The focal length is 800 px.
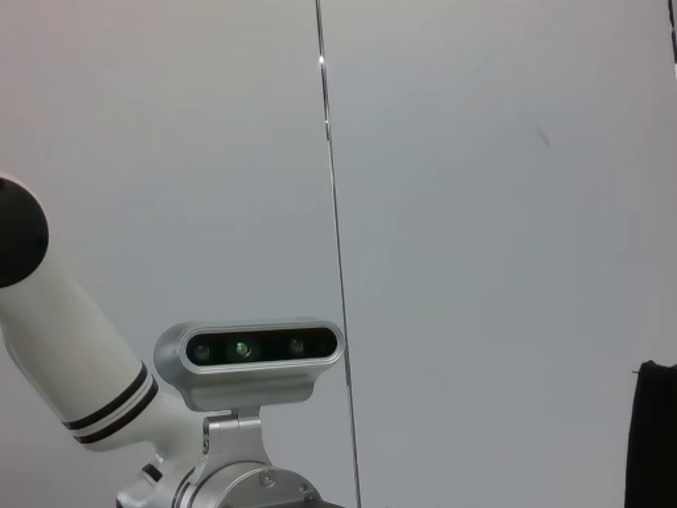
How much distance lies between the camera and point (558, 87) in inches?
36.05

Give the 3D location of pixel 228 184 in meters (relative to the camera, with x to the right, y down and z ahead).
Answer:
(-0.118, -0.074, 0.865)

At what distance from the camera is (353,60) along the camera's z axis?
35.09 inches

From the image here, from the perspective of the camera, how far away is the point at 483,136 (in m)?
0.90

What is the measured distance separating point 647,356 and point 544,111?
0.996 ft

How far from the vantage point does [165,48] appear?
0.87 meters

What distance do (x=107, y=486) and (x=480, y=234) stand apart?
1.556 feet

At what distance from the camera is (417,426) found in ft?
2.85

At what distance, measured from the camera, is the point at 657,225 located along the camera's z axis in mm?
919

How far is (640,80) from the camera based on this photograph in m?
0.93

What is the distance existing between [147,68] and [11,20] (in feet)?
0.46

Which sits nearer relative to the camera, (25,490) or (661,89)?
(25,490)

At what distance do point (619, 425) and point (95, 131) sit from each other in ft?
2.15

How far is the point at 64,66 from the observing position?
853 millimetres

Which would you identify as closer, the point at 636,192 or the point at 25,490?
the point at 25,490

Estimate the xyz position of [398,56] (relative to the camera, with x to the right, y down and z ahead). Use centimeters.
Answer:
(6.7, -22.0, 89.7)

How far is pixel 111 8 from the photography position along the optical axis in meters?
0.86

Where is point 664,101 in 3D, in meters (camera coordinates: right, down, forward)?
(0.378, -0.177, 0.929)

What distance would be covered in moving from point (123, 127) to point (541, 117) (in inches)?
18.10

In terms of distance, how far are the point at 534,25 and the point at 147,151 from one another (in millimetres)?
455
